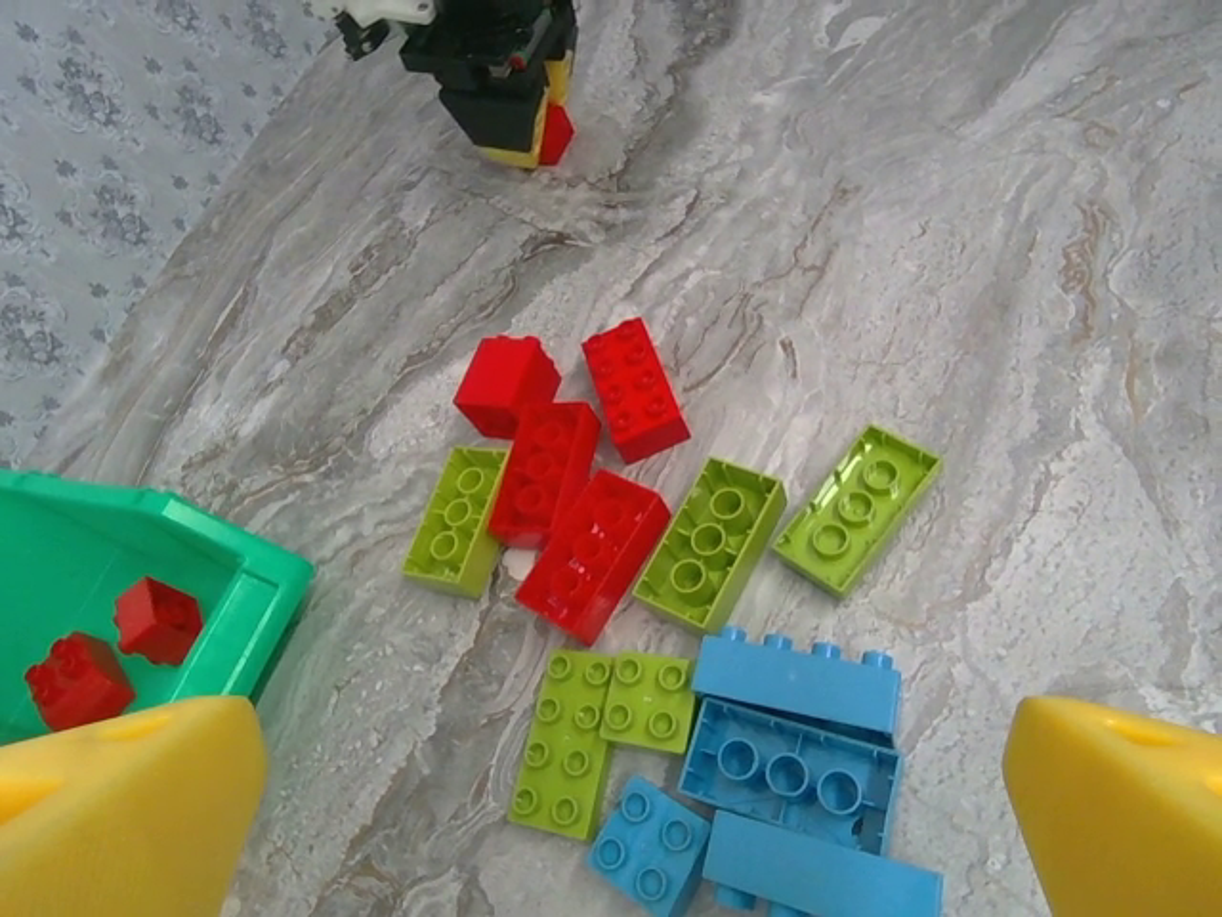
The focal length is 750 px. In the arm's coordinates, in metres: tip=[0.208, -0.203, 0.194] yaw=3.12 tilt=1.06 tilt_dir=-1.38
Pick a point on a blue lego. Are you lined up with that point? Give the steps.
Blue lego: pixel (652, 841)
Spot straight below the gripper: (820, 853)
Error right in the picture: about -0.053 m
Error up in the picture: about 0.006 m
Picture right, in the arm's axes = (cos(yaw), sin(yaw)) = (cos(3.12), sin(3.12)) = (-1.000, 0.022)
Picture up, in the arm's axes = (-sin(yaw), cos(yaw)) = (-0.022, -1.000)
Move = error right * picture right + error up * picture up = -0.053 * (-1.000, 0.022) + 0.006 * (-0.022, -1.000) = (0.053, -0.007) m
New position = tip + move = (0.208, -0.203) + (0.053, -0.007) = (0.261, -0.210) m
Length of the move = sqrt(0.053^2 + (-0.007)^2) = 0.053 m
Lined up (within 0.02 m)? 0.053 >= 0.02, so no
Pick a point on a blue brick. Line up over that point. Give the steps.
Blue brick: pixel (812, 782)
Spot straight below the gripper: (820, 853)
Error right in the picture: about -0.001 m
Error up in the picture: about 0.021 m
Picture right, in the arm's axes = (cos(yaw), sin(yaw)) = (cos(3.12), sin(3.12)) = (-1.000, 0.022)
Picture up, in the arm's axes = (-sin(yaw), cos(yaw)) = (-0.022, -1.000)
Move = error right * picture right + error up * picture up = -0.001 * (-1.000, 0.022) + 0.021 * (-0.022, -1.000) = (0.001, -0.021) m
New position = tip + move = (0.208, -0.203) + (0.001, -0.021) = (0.209, -0.224) m
Length of the move = sqrt(0.001^2 + (-0.021)^2) = 0.021 m
Lined up to begin with (within 0.02 m)? 0.021 >= 0.02, so no
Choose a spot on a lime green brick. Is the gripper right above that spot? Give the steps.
Lime green brick: pixel (860, 507)
Spot straight below the gripper: (820, 853)
Error right in the picture: about 0.027 m
Error up in the picture: about 0.118 m
Picture right, in the arm's axes = (cos(yaw), sin(yaw)) = (cos(3.12), sin(3.12)) = (-1.000, 0.022)
Picture up, in the arm's axes = (-sin(yaw), cos(yaw)) = (-0.022, -1.000)
Move = error right * picture right + error up * picture up = 0.027 * (-1.000, 0.022) + 0.118 * (-0.022, -1.000) = (-0.030, -0.117) m
New position = tip + move = (0.208, -0.203) + (-0.030, -0.117) = (0.178, -0.320) m
Length of the move = sqrt((-0.030)^2 + (-0.117)^2) = 0.121 m
Lined up (within 0.02 m)? 0.121 >= 0.02, so no
